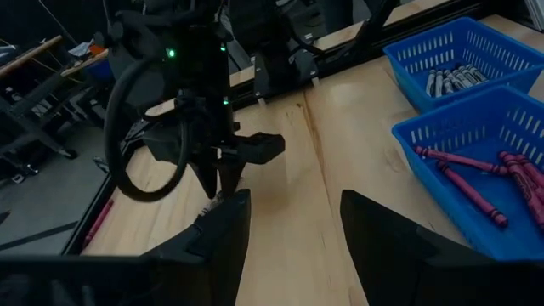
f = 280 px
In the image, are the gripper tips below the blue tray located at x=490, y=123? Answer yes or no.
Yes.

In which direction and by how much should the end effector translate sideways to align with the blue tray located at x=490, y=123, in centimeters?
Roughly 21.1 centimeters to the right.

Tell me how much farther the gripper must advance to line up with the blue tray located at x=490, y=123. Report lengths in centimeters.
It's 17.8 centimeters.

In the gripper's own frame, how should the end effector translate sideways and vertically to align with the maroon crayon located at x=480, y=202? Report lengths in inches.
The gripper should go 6.7 inches to the right and 2.6 inches down.

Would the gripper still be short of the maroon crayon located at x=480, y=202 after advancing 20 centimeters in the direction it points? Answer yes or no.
No

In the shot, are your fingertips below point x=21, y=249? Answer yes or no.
No.

